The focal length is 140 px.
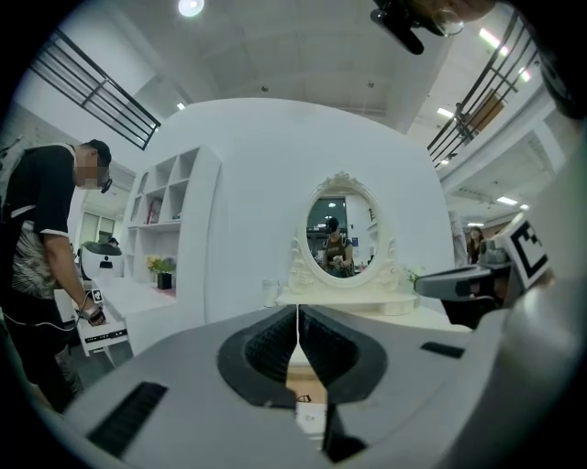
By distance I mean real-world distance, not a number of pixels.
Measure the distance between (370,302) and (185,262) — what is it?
1.100 meters

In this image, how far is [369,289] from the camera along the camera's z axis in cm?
70.9

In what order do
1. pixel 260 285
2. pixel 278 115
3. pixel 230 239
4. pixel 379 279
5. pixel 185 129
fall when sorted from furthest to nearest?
pixel 185 129
pixel 278 115
pixel 230 239
pixel 260 285
pixel 379 279

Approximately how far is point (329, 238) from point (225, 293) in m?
0.810

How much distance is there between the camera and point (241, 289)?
2.804 feet

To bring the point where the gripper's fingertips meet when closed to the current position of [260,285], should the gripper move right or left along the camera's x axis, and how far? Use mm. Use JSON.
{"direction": "left", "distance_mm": 236}

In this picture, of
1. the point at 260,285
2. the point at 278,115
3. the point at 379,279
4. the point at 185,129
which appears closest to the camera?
the point at 379,279

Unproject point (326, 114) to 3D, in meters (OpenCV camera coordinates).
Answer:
(0.297, -1.148, 1.035)

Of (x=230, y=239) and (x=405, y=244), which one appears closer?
(x=405, y=244)

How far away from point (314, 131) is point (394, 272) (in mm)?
1221

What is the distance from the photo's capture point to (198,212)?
34.18 inches

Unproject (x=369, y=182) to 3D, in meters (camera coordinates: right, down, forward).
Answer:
(0.505, -0.361, 0.846)

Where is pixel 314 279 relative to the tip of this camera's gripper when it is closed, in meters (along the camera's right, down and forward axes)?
(0.099, 0.205, 0.658)

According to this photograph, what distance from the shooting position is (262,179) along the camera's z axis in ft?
3.200

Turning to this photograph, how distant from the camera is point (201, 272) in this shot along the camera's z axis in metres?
0.874

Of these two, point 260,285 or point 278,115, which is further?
point 278,115

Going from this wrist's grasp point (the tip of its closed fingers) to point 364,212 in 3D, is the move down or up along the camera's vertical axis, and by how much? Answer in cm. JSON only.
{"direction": "up", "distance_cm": 20.5}

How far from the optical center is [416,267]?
1.986ft

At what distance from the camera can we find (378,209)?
792 millimetres

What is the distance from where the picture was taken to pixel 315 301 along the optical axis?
0.650 meters

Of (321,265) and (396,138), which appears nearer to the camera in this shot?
(321,265)

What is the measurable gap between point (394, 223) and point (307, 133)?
98.0 centimetres

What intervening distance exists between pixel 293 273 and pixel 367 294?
0.444 meters

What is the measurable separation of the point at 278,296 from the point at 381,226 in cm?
75.8

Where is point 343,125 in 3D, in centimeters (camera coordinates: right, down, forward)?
(41.8, -95.5, 97.9)

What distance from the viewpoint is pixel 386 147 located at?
889mm

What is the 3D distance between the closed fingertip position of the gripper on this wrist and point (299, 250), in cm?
69.8
